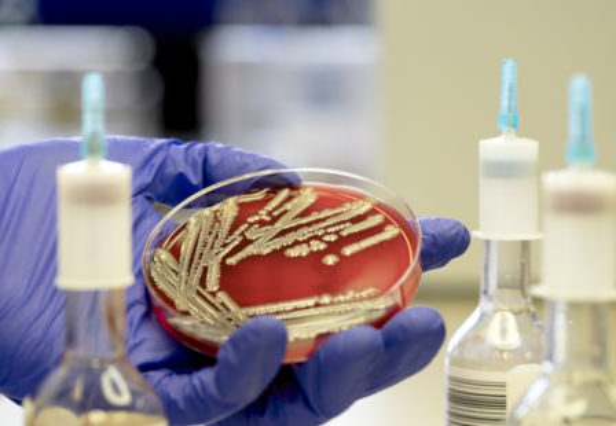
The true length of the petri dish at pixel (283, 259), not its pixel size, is 9 centimeters.
